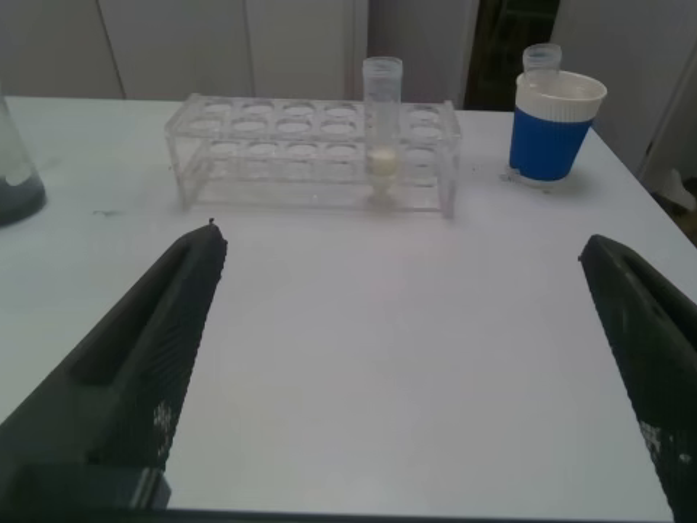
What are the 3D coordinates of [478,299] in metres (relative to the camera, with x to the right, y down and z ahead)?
(0.092, 0.027, 0.330)

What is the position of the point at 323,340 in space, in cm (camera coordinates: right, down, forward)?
(-1.6, 5.1, 30.3)

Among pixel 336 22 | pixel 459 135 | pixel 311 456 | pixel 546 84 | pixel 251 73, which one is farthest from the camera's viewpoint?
pixel 251 73

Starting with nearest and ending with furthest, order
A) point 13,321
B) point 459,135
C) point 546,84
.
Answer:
point 13,321 → point 459,135 → point 546,84

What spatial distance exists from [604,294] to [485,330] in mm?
205

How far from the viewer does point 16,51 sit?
1248mm

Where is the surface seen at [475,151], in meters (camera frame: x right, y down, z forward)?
(0.138, -0.118, 0.507)

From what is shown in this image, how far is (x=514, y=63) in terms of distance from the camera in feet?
8.483

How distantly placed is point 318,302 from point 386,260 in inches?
2.66

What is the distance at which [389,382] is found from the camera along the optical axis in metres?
0.277

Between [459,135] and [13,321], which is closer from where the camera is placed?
[13,321]

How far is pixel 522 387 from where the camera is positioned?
0.899 ft

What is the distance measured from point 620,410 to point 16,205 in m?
0.469

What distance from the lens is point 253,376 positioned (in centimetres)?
28.1

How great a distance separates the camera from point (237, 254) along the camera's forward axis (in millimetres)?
369

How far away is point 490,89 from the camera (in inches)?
100.82

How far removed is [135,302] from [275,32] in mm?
1257

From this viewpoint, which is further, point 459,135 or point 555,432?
point 459,135

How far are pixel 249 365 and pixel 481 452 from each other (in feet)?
0.467

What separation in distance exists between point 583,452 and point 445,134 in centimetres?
25.5

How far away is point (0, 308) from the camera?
326 mm

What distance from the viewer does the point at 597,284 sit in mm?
113

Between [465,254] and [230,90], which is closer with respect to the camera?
[465,254]
